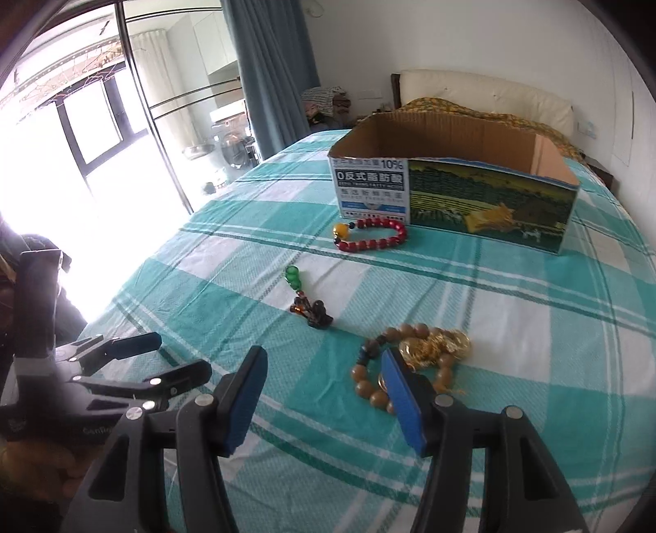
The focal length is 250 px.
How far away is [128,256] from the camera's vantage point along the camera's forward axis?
199.9 cm

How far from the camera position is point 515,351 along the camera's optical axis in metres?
0.140

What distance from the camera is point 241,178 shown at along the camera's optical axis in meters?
0.508

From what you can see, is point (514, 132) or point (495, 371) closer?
point (495, 371)

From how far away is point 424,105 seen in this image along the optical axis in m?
1.524

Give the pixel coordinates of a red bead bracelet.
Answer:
(375,236)

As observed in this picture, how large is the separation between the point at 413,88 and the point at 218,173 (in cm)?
226.4

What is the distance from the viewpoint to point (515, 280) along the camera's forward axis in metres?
0.182

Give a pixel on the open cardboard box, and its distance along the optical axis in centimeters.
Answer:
[451,197], 21.5 centimeters

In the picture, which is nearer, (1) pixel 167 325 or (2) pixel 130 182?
(1) pixel 167 325

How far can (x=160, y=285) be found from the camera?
0.285 m

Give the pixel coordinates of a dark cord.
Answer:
[306, 299]

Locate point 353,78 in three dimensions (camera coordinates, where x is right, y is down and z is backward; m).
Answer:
(0.301, -2.025, -1.869)

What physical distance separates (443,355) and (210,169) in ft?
10.131

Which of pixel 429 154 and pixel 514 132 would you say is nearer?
pixel 514 132

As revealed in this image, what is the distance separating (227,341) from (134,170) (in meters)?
3.003

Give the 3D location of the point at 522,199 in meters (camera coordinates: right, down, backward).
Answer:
(0.189, -0.080, -0.174)

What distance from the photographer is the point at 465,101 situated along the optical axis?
1.424 m

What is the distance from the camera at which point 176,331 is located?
222mm

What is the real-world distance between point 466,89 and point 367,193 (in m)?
2.179
